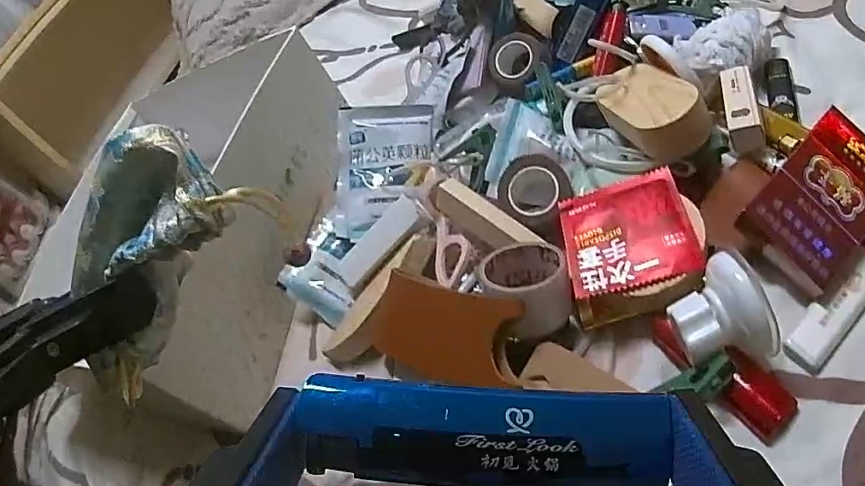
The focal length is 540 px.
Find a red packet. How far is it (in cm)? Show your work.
Pixel: (627, 233)
Opposite edges: (566, 251), (686, 217)
Size in the image = √((686 − 566)² + (251 − 217)²) = 125 px
Physical size ≈ 5.9 cm
Distance from the camera = focal length × physical size / size in the image = 540 × 5.9 / 125 = 25.5 cm
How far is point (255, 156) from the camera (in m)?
0.333
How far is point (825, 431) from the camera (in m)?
0.178
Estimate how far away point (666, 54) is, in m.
0.266
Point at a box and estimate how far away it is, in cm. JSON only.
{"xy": [822, 202], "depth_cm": 20.6}
